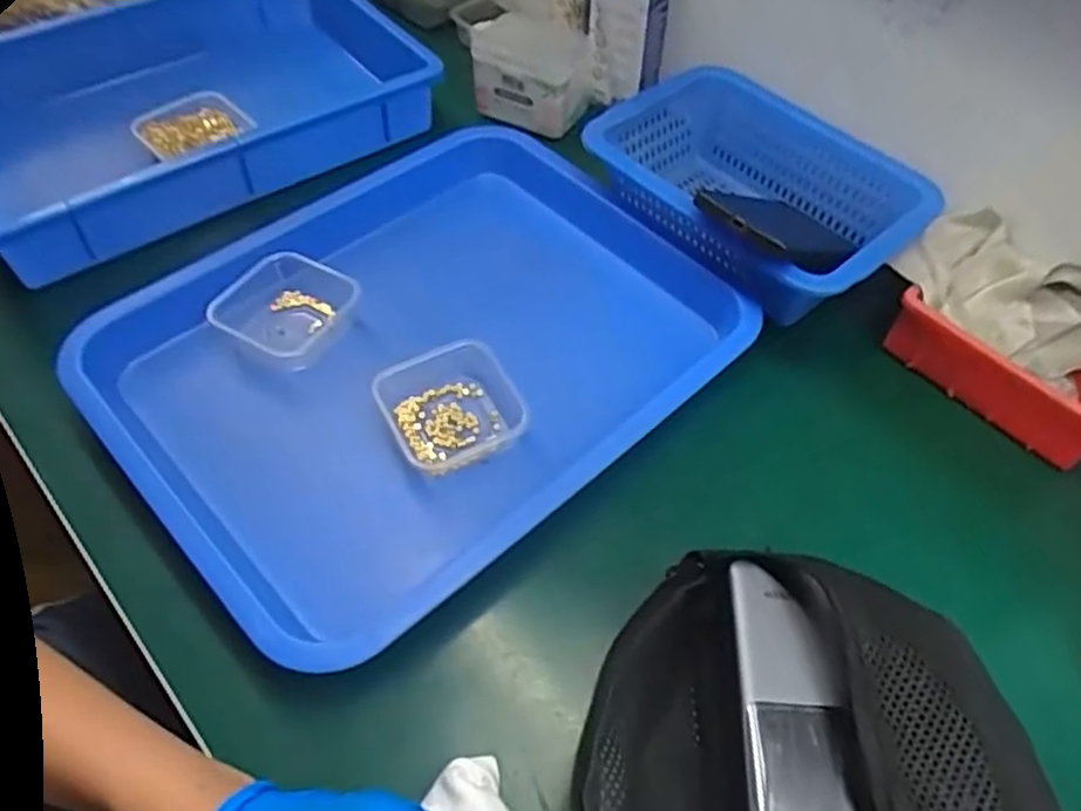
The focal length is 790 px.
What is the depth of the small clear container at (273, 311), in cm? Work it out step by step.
Edge pixels: (322, 264), (244, 354)
Actual span ≈ 8.2 cm
Span in the image = √((322 − 244)² + (354 − 264)²) = 119 px
Depth = focal length × actual span / span in the image = 790 × 8.2 / 119 = 54.4 cm
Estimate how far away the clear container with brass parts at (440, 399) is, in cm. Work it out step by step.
Edge pixels: (394, 438), (511, 380)
Actual span ≈ 8.2 cm
Span in the image = √((511 − 394)² + (438 − 380)²) = 131 px
Depth = focal length × actual span / span in the image = 790 × 8.2 / 131 = 49.5 cm
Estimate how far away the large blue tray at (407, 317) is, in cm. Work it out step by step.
Edge pixels: (172, 539), (597, 188)
Actual span ≈ 38.0 cm
Span in the image = √((597 − 172)² + (539 − 188)²) = 551 px
Depth = focal length × actual span / span in the image = 790 × 38.0 / 551 = 54.5 cm
